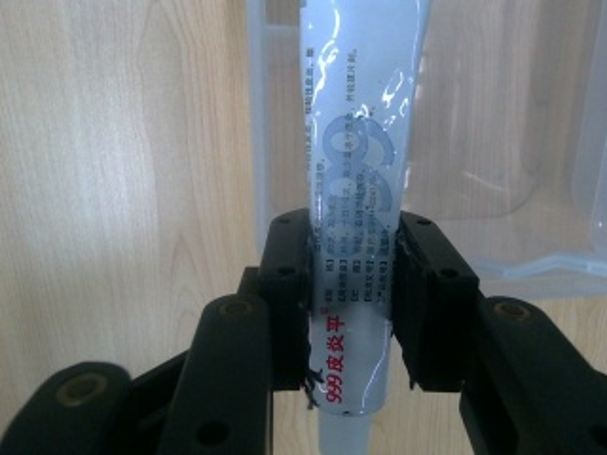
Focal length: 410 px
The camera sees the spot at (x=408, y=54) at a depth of 7.7 centimetres.
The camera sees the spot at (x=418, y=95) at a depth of 24.0 centimetres.
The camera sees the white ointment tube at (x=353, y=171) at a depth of 8.4 centimetres.
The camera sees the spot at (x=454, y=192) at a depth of 26.0 centimetres.
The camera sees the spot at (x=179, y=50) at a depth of 21.7 centimetres.
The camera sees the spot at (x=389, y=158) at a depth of 8.3 centimetres.
